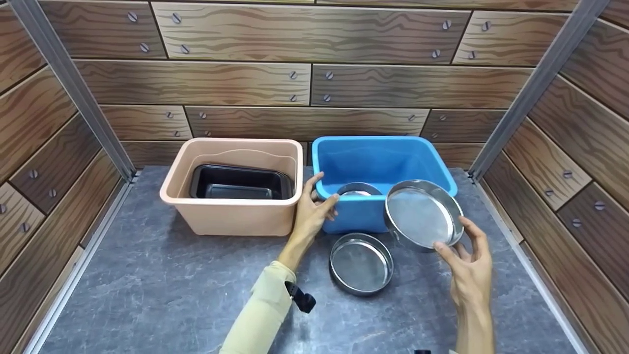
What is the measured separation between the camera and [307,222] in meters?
0.54

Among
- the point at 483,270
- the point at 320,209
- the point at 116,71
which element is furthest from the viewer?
the point at 116,71

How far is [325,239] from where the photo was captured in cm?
71.6

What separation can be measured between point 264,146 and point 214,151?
0.14m

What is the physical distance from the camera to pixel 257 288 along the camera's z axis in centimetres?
47.4

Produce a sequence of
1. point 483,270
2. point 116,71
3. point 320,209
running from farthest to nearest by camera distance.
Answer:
point 116,71 → point 320,209 → point 483,270

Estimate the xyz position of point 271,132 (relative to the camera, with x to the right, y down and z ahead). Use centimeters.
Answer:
(-10.1, -11.9, 82.1)

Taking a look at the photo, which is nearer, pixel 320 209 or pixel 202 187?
pixel 320 209

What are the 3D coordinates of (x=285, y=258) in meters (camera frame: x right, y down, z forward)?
(-0.036, 0.167, 0.508)

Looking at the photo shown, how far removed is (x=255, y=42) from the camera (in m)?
0.63

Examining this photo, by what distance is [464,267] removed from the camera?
44.4cm

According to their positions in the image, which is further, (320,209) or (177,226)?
(177,226)

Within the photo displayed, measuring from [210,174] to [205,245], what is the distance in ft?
0.64

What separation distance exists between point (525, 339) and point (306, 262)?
0.50m

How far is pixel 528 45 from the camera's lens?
658 millimetres

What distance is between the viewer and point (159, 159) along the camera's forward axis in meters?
0.89

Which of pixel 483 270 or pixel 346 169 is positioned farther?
pixel 346 169

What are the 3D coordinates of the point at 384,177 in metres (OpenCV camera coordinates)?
(0.254, 0.021, 0.853)

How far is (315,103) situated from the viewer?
2.462ft

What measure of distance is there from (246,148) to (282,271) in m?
0.39

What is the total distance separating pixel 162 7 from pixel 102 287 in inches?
25.45

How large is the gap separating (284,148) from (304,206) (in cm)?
25.5

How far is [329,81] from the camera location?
70.3 centimetres
